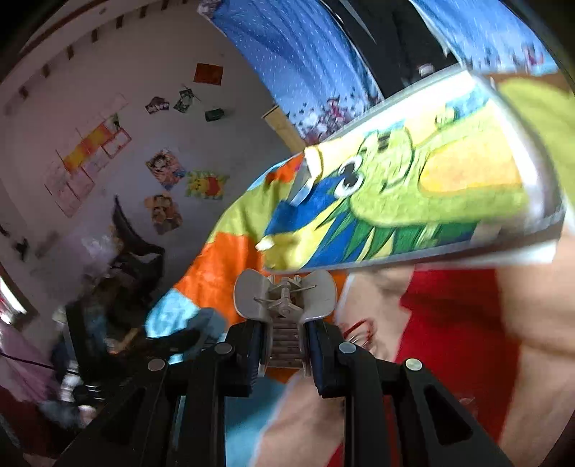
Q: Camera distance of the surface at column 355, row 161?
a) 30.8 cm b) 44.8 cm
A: a
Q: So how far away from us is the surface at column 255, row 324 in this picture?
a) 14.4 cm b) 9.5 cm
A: b
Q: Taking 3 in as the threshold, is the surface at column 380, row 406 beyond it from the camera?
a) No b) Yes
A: a
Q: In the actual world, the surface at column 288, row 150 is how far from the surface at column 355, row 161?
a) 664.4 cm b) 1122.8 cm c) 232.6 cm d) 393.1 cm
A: c
